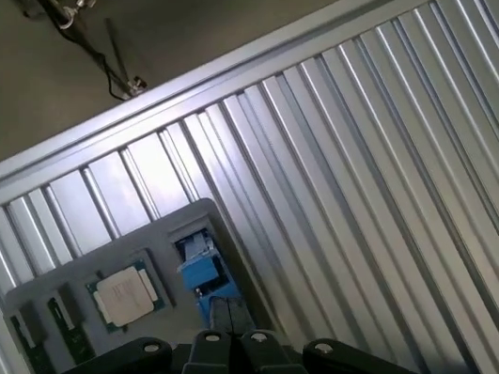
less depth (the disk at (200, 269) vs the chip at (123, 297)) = The disk.
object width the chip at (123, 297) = 1.9 inches.
